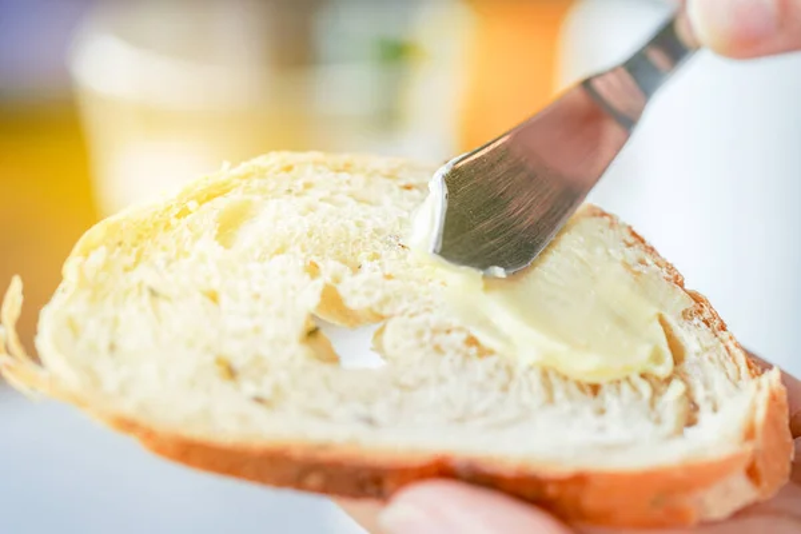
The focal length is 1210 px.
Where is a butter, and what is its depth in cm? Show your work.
Position in the image: (566, 307)
Opposite edges: (411, 246), (662, 329)
Size in the image = sqrt((662 - 411)**2 + (329 - 246)**2) = 264 px
Actual size ~ 3.9 cm
Distance = focal length * actual size / size in the image = 1210 * 3.9 / 264 = 17.9 cm
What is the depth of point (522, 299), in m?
0.177
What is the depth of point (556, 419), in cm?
17.2
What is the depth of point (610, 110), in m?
0.220
